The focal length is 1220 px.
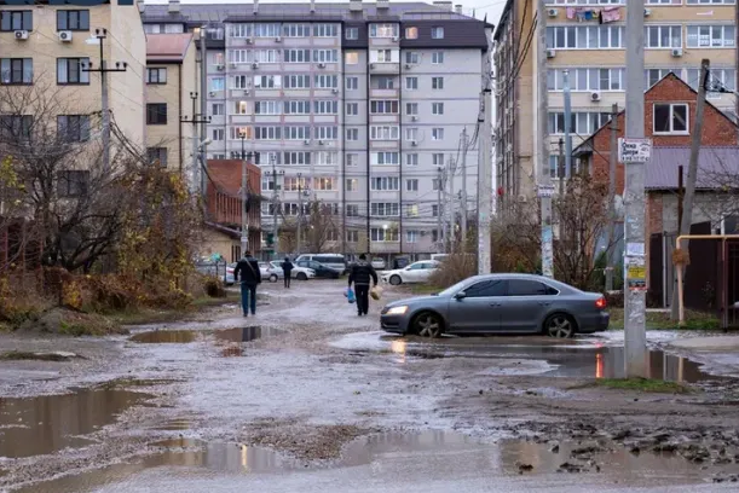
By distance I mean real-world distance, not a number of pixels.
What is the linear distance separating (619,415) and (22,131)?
89.8 ft

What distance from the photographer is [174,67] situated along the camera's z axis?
7853 cm

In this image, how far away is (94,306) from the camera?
3284 cm

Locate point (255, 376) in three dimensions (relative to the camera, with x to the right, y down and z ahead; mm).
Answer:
(-1643, 1879, 17609)

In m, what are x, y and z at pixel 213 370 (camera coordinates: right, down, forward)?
(-2.39, 1.90, 18.65)

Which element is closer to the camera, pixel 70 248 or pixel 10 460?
pixel 10 460

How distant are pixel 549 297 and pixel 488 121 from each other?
13201mm

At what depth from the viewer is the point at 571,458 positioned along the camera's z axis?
10.6m

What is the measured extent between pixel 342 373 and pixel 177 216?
20180mm

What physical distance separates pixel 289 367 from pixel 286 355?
7.50ft

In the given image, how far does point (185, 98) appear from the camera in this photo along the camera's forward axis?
7963 centimetres

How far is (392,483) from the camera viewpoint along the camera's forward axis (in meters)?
9.52

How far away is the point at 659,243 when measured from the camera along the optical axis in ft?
115

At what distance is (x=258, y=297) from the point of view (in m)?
48.9

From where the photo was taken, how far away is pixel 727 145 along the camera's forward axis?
51394mm

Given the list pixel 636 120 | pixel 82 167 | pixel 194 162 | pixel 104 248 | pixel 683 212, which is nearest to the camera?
pixel 636 120

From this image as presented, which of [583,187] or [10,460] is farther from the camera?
[583,187]

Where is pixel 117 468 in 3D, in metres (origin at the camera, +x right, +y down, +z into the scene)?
(-2.10, 1.86, 10.15)

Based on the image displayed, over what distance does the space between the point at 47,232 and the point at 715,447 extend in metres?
24.9

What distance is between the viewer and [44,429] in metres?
12.4

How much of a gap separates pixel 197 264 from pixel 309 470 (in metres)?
37.2

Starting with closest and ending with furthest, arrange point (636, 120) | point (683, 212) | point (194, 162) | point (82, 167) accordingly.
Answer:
point (636, 120), point (683, 212), point (82, 167), point (194, 162)

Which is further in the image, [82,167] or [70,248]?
[82,167]
